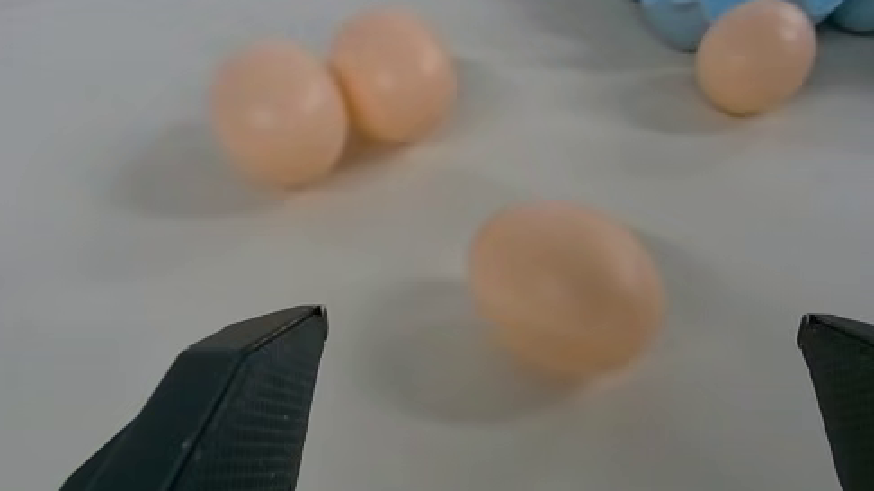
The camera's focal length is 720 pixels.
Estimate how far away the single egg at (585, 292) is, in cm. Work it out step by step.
Actual size ≈ 4.3 cm
Opposite edges: (472, 292), (664, 292)
Apparent size = 664 - 472 = 192 px
Depth = focal length × actual size / apparent size = 720 × 4.3 / 192 = 16.1 cm
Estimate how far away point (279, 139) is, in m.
0.198
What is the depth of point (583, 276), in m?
0.149
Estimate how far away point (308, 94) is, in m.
0.200
